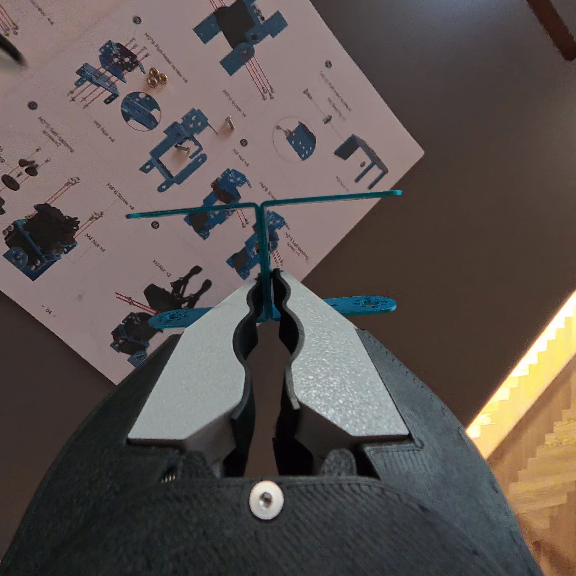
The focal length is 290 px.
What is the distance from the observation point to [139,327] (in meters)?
0.19

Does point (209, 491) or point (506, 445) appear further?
point (506, 445)

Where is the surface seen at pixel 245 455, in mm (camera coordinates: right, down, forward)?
(-33, 125, 203)

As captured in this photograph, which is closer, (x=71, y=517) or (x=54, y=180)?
(x=71, y=517)

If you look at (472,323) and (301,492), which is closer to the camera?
(301,492)

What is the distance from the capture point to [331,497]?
49 mm

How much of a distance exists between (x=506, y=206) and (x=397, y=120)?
0.402 feet

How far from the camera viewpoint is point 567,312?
2.00 m

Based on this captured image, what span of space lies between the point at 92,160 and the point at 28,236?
0.06 m

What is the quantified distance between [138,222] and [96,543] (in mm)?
181

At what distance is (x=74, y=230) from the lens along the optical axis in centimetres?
17.6

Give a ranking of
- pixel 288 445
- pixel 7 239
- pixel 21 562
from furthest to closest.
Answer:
pixel 288 445
pixel 7 239
pixel 21 562

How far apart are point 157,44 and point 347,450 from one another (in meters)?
0.25

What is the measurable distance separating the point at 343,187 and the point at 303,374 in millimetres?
180

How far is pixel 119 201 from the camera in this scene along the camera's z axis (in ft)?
0.60

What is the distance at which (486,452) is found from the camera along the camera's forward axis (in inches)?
67.75

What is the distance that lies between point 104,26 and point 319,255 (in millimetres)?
201

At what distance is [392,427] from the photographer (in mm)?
66

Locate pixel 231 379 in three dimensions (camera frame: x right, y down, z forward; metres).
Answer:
(-0.016, 0.025, 0.076)

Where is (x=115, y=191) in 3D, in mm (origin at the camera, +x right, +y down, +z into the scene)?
(-113, -62, 182)

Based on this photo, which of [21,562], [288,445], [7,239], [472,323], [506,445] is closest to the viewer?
[21,562]

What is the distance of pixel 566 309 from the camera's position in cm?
200.8

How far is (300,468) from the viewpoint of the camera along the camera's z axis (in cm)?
21.4
